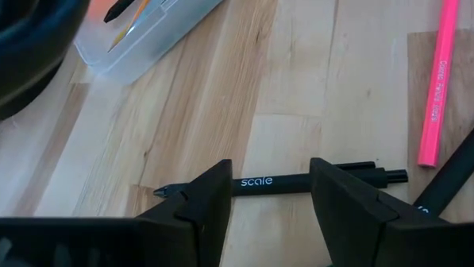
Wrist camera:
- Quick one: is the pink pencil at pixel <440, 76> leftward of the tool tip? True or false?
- false
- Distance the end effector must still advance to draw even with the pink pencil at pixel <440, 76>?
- approximately 0.038 m
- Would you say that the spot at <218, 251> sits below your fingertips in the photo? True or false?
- true
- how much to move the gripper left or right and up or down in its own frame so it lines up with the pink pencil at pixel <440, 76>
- 0.090 m to the right / 0.035 m up
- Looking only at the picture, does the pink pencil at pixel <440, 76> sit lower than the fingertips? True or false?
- false
